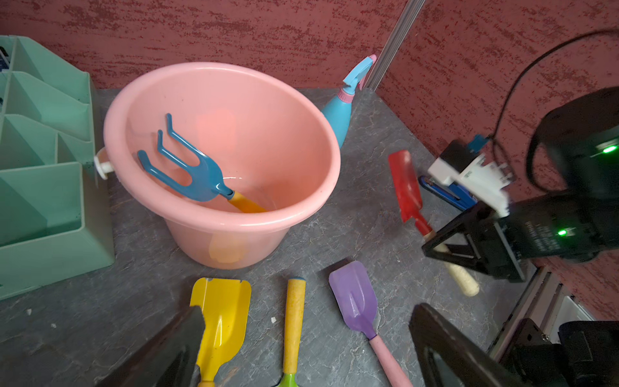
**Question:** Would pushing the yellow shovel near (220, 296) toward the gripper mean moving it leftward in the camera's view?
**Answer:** No.

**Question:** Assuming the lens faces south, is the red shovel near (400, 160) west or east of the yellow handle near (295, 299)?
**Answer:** West.

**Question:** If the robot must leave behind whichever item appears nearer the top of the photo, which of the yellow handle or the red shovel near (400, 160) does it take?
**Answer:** The yellow handle.

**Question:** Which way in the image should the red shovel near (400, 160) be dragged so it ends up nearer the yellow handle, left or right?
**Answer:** Left.

